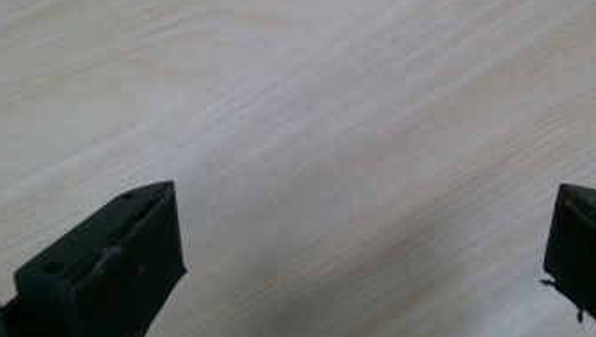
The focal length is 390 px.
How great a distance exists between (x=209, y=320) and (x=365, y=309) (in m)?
0.050

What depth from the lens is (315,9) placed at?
0.149m

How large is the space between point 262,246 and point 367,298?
0.038 m

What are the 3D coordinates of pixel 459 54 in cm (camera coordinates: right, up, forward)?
(6.1, 4.3, 14.1)

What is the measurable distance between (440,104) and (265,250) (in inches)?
3.16

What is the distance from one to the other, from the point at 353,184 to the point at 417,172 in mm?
23

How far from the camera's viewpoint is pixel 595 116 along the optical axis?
132 mm

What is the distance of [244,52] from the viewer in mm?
147

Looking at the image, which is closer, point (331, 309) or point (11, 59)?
point (331, 309)

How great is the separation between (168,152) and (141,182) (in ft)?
0.045

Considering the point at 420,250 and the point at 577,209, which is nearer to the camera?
the point at 577,209

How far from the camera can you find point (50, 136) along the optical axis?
0.143 meters

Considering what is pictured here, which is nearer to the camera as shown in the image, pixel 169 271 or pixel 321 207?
pixel 169 271

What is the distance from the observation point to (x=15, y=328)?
0.204ft

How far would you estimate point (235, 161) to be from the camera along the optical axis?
137 mm

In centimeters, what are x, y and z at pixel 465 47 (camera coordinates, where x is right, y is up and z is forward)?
(6.3, 4.6, 14.2)

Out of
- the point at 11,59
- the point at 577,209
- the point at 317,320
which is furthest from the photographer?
the point at 11,59

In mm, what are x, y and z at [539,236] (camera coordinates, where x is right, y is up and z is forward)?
(82, -23, 123)

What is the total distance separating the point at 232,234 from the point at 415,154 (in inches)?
2.70

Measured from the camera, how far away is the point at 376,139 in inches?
5.32

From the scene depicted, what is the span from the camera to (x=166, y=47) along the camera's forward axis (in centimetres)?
14.9

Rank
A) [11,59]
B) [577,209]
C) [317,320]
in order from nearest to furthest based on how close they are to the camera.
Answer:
[577,209] < [317,320] < [11,59]

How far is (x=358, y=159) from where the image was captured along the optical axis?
0.134 m
